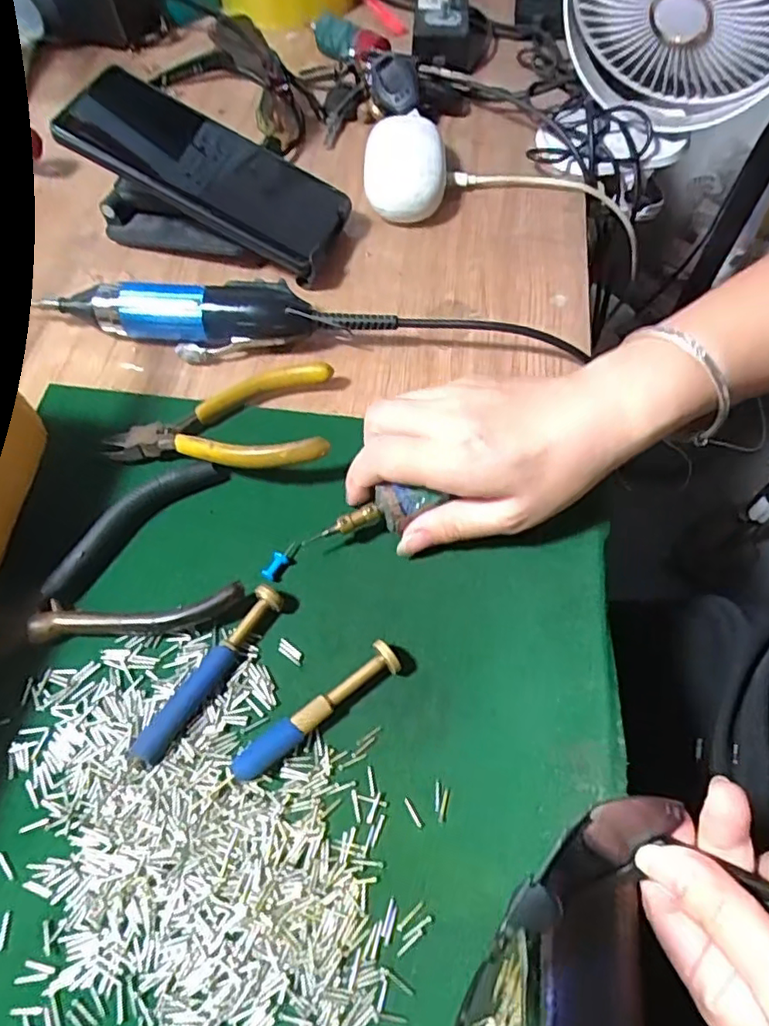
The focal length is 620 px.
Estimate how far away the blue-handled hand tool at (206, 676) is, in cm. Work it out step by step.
Edge pixels: (276, 590), (134, 767)
Actual size parallel to the image plane ≈ 9.7 cm
Apparent size = √((276 - 134)² + (767 - 590)²) = 227 px
Depth = focal length · actual size / apparent size = 620 · 9.7 / 227 = 26.5 cm
